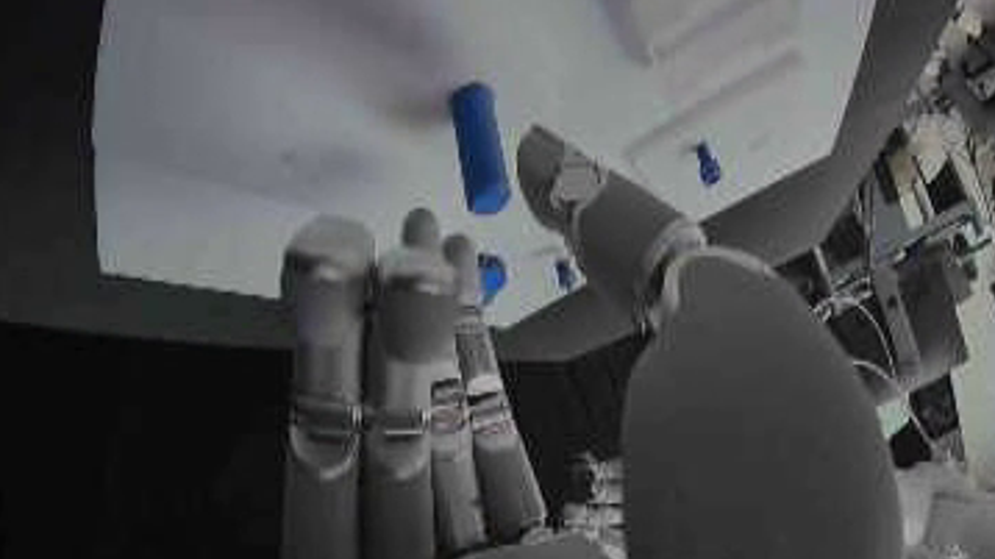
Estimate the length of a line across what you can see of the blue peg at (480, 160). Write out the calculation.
True size ≈ 4.5 cm
Edges: (467, 86), (491, 214)
Size in pixels = sqrt((491 - 467)^2 + (214 - 86)^2) = 130 px
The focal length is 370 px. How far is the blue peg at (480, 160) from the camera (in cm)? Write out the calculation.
Depth = focal length * true size / size in pixels = 370 * 4.5 / 130 = 12.8 cm
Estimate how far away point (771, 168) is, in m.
0.275
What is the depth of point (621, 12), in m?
0.124
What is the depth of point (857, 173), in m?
0.344
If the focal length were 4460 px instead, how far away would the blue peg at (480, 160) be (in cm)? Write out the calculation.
Depth = focal length * true size / size in pixels = 4460 * 4.5 / 130 = 154.4 cm
